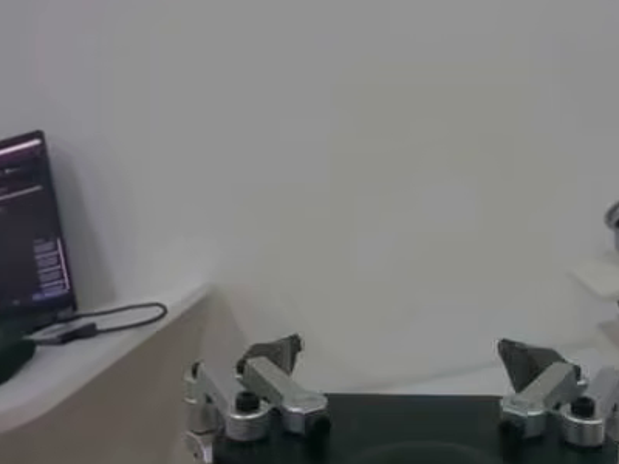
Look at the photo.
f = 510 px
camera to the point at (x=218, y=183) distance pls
I'd estimate 70.9 cm.
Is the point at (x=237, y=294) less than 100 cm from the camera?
Yes
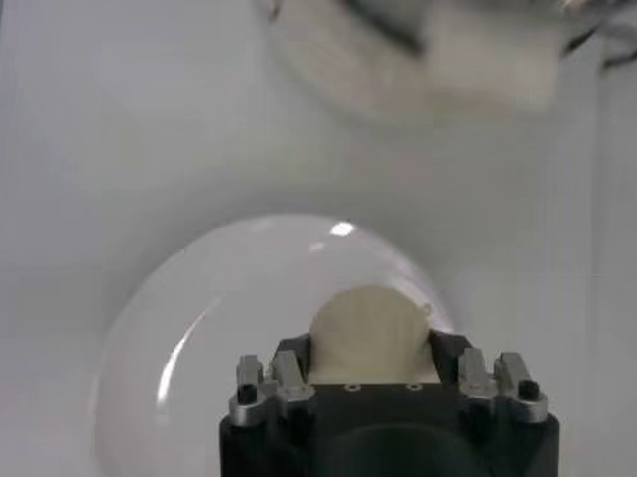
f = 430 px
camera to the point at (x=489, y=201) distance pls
I'd estimate 43.9 cm.
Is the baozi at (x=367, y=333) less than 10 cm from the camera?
No
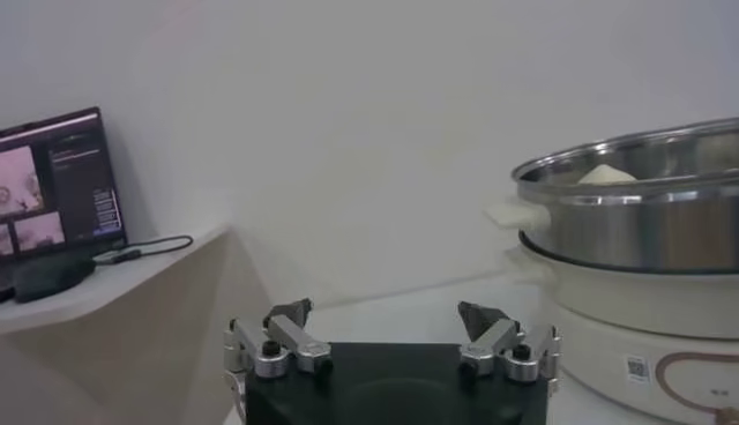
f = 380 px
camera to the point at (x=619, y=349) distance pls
I'd estimate 33.1 cm.
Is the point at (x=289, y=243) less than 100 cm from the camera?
Yes
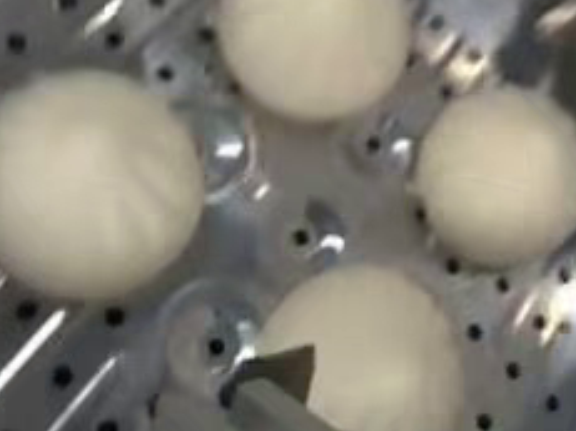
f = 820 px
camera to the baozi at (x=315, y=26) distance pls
I'd estimate 31.0 cm.
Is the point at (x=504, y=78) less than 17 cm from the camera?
No
